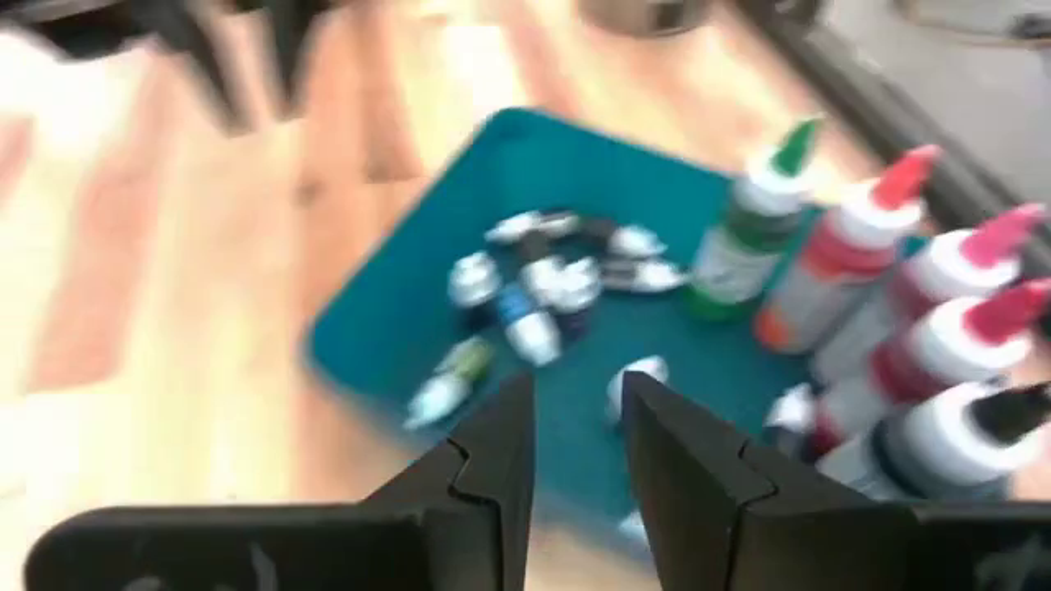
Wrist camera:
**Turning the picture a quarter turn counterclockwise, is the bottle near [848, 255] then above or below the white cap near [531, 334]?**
above

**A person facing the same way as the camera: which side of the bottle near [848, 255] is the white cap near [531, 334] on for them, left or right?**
left

